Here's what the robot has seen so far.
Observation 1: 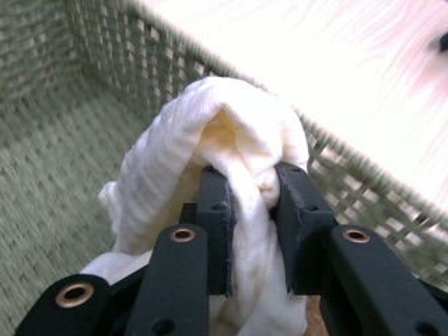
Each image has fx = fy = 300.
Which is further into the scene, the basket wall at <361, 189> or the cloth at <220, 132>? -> basket wall
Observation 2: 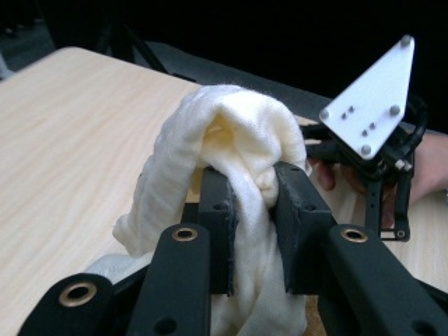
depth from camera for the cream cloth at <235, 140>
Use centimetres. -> 9.8
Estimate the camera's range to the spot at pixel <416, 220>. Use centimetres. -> 32.1
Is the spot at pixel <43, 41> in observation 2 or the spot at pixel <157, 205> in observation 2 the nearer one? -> spot at pixel <157, 205> in observation 2
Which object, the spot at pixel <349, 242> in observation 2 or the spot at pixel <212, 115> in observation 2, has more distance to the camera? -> spot at pixel <212, 115> in observation 2
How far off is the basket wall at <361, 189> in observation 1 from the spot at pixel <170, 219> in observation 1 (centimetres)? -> 9.1
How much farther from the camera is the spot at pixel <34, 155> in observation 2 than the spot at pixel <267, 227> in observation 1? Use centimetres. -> 25.1
